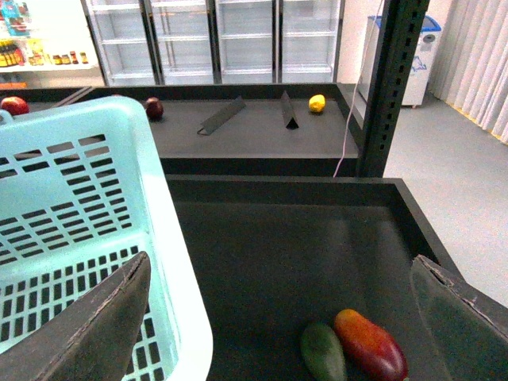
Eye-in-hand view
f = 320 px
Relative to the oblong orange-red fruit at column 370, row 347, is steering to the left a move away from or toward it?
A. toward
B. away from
B
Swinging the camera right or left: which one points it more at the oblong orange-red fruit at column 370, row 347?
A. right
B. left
A
